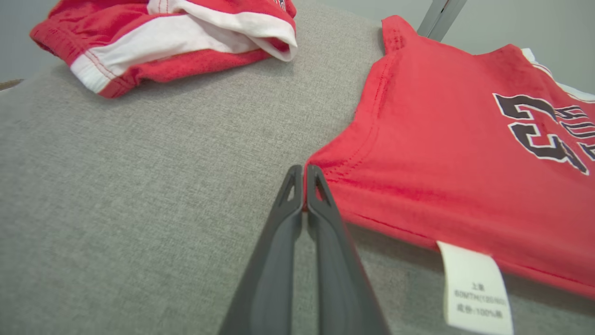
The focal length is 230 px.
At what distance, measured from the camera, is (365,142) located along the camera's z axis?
146 mm

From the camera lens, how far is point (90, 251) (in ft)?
0.337

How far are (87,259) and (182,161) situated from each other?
6.4cm

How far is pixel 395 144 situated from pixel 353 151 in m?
0.035

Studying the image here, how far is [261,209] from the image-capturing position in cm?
12.5

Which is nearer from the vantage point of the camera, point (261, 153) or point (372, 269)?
point (372, 269)

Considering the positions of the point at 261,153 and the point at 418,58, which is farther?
the point at 418,58

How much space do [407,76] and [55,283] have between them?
27.1 cm

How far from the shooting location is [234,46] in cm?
18.4

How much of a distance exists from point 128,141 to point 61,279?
0.077m

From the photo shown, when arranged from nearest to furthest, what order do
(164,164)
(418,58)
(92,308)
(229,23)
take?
(92,308) → (164,164) → (229,23) → (418,58)

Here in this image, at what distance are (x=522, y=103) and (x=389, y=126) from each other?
15.1 cm

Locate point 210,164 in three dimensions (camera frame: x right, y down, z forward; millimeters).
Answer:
(-52, 4, 134)

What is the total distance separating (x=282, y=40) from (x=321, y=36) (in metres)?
0.103

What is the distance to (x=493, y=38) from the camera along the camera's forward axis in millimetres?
579

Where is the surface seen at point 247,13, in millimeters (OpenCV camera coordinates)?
(-38, -106, 164)

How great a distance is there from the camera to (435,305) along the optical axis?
0.370ft

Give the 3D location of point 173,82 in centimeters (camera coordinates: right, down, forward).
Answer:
(-9.4, -5.8, 16.9)

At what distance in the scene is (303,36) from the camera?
0.249m

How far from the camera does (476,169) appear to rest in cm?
15.2

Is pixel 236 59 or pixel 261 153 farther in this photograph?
pixel 236 59

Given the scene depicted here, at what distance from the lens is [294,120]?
165 millimetres

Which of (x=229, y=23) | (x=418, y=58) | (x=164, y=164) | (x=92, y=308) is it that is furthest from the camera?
(x=418, y=58)
